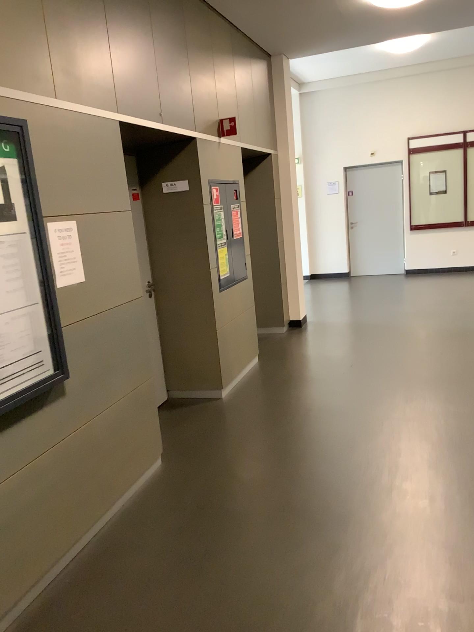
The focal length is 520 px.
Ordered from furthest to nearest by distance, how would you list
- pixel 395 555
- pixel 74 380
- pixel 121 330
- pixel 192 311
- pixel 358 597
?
pixel 192 311
pixel 121 330
pixel 74 380
pixel 395 555
pixel 358 597

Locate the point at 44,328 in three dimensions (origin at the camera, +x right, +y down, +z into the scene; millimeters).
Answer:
(-822, 83, 2252)

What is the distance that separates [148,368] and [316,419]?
1.30 m

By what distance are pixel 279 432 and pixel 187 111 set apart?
2390mm

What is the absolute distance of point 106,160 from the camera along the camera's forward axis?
2809 millimetres

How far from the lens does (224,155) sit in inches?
180

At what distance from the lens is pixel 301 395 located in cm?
426

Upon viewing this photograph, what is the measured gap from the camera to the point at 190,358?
4336 millimetres

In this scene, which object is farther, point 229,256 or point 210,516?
point 229,256

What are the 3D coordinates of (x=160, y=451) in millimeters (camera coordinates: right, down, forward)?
(-492, 931, 3422)

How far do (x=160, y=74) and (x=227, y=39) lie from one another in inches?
61.8

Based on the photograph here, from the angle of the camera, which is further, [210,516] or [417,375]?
[417,375]

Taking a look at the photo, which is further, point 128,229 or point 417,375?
point 417,375

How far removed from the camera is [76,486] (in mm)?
2525

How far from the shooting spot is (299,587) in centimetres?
217

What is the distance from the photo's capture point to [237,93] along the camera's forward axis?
16.2 ft

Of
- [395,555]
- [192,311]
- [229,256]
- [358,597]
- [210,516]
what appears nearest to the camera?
[358,597]

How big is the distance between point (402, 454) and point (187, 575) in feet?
4.96

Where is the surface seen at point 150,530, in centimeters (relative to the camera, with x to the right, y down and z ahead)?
(-43, 111, 263)

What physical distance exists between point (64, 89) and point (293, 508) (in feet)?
7.74

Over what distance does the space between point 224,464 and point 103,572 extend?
1.05 meters

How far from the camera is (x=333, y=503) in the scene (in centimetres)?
272

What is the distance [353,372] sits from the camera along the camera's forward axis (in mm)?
4648
